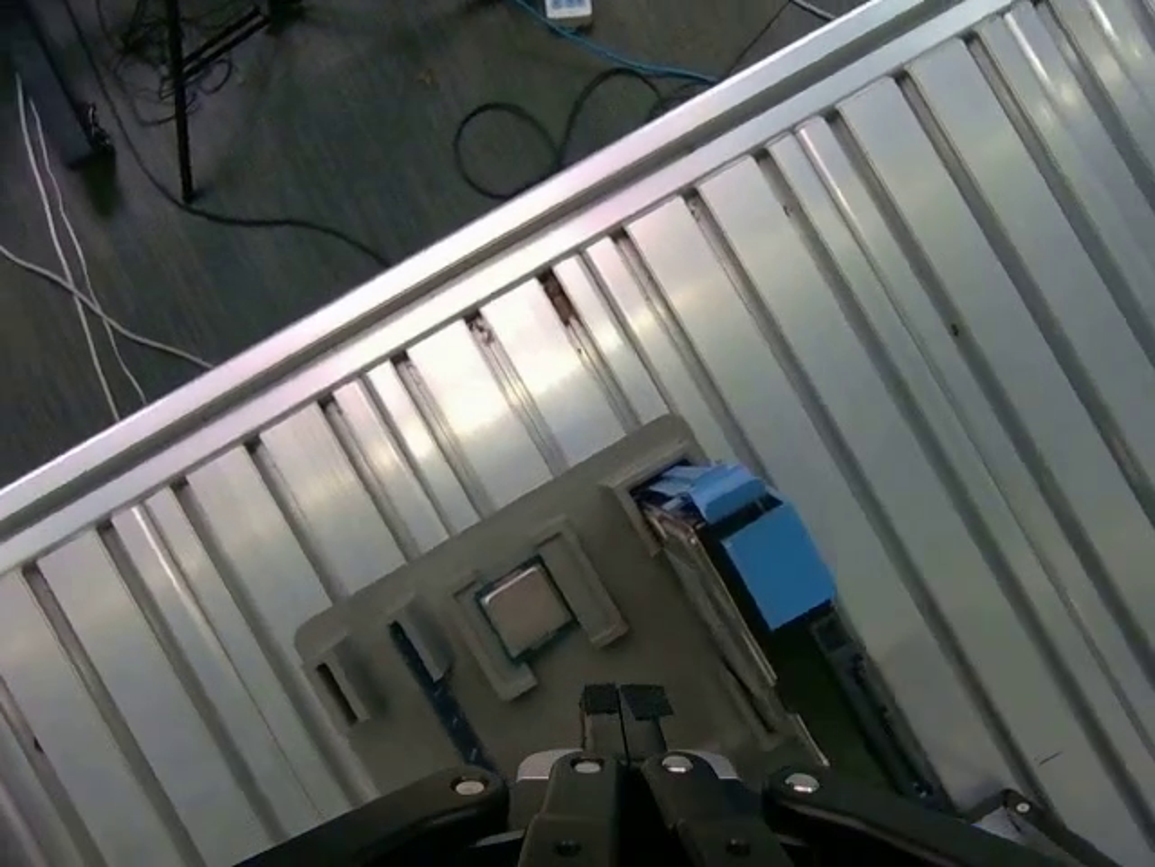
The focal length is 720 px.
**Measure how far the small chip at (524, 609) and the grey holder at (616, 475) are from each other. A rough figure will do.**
72 millimetres

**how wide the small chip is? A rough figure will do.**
31 millimetres

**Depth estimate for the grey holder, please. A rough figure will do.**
322 millimetres

